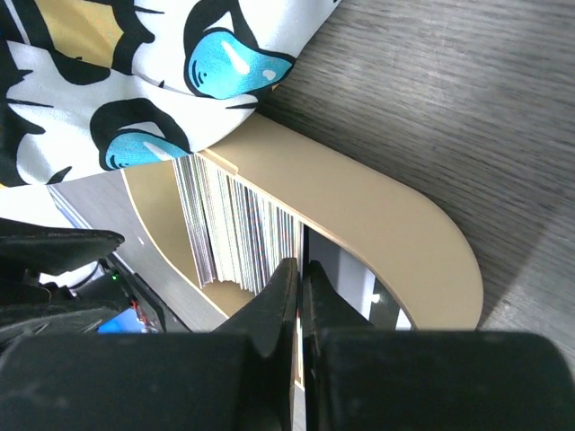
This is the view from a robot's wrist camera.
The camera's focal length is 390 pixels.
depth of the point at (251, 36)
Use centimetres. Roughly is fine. 11 centimetres.
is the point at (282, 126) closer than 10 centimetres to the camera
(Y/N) N.
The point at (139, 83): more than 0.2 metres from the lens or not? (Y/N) N.
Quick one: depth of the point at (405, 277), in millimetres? 102 millimetres.
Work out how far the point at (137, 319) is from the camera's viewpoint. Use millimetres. 603 millimetres.
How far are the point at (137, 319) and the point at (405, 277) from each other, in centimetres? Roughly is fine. 58 centimetres.
